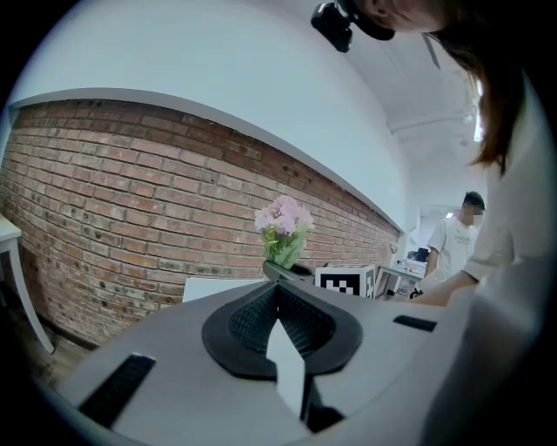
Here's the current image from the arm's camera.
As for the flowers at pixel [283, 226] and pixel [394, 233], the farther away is pixel [394, 233].
